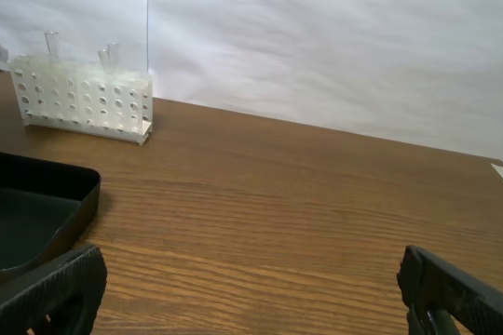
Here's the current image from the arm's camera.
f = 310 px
### hmm, the black tray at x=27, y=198... left of my hand or right?
Left

### Tell me the along-axis distance from the gripper's tips to the black tray.
Approx. 19.4 cm

